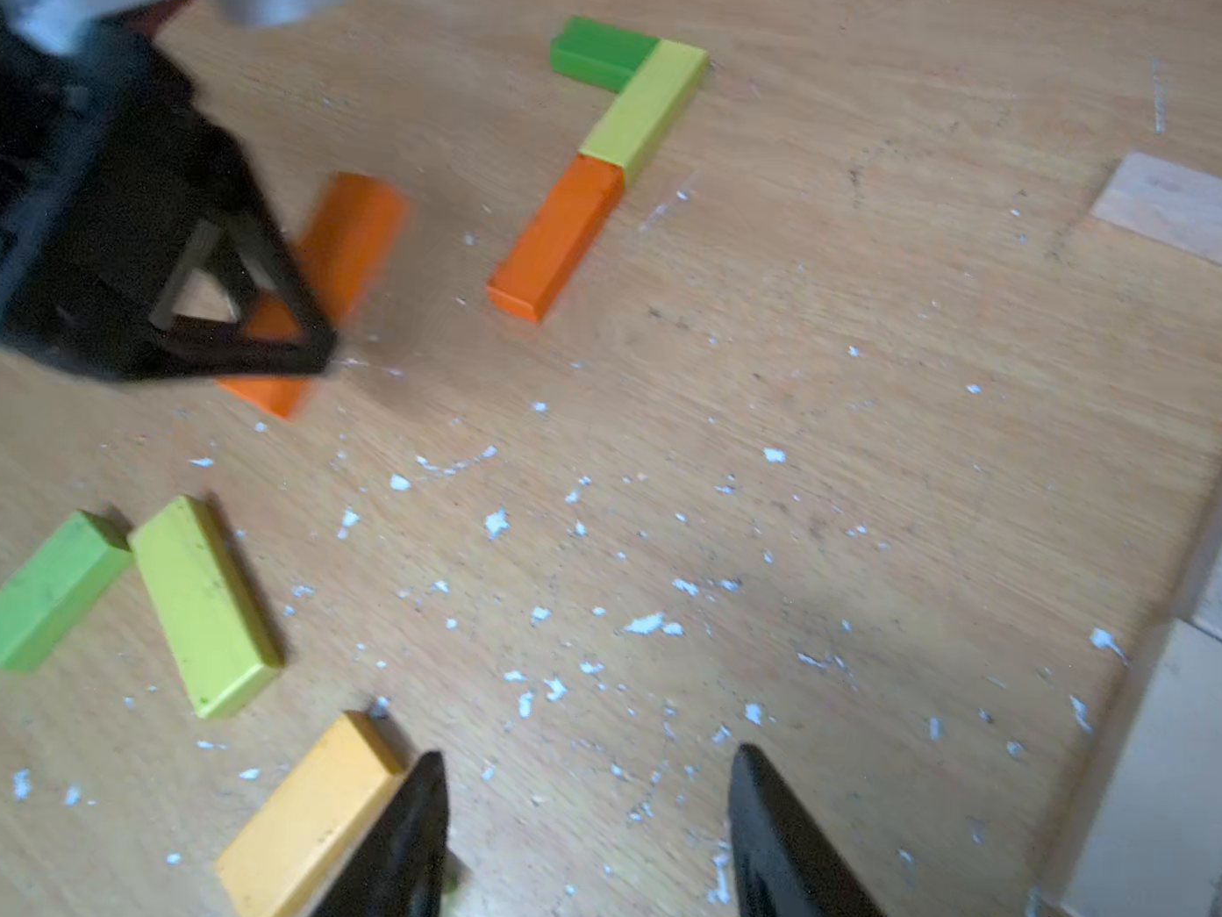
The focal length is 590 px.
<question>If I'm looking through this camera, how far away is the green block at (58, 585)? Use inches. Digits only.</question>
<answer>10.0</answer>
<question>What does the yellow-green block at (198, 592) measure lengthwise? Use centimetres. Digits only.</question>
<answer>8.8</answer>
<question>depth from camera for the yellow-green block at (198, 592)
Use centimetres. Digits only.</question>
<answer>24.0</answer>
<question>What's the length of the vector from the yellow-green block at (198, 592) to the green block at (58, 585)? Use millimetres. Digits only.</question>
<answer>71</answer>
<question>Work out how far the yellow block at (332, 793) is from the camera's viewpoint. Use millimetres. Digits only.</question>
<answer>200</answer>
